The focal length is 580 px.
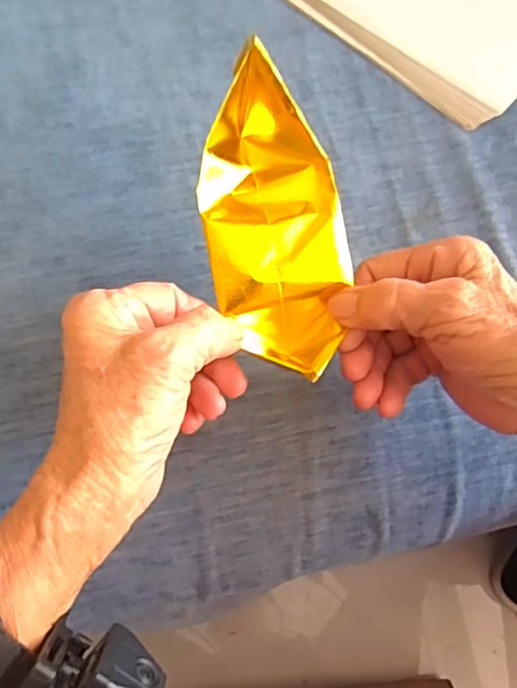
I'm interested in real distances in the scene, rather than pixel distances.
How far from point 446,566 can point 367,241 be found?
470 millimetres

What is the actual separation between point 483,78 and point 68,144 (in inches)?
11.10

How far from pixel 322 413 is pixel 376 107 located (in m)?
0.225

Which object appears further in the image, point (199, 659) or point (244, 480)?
point (199, 659)

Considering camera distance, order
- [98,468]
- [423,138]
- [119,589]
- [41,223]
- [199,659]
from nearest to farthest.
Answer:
[98,468] → [119,589] → [41,223] → [423,138] → [199,659]

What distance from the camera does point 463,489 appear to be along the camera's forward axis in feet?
1.099

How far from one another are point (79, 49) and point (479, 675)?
74.0cm

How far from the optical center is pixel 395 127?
16.56 inches

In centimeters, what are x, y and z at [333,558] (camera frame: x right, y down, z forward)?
(4.4, 12.9, 33.5)

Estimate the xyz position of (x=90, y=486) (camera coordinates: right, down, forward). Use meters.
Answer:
(-0.066, 0.056, 0.218)

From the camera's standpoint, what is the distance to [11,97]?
1.356 ft

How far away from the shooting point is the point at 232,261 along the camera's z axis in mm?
286

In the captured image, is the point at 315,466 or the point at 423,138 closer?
the point at 315,466

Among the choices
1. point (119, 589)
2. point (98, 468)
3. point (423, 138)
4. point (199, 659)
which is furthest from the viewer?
point (199, 659)

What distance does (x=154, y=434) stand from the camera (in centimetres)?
22.8

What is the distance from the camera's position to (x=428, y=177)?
40.5 cm

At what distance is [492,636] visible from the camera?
2.181 feet

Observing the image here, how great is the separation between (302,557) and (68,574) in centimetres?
15.2

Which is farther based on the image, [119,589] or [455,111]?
[455,111]

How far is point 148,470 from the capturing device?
232mm

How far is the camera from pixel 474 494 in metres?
0.337

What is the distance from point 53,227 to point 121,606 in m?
0.238

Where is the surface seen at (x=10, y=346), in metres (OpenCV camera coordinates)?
(-0.149, 0.003, 0.343)
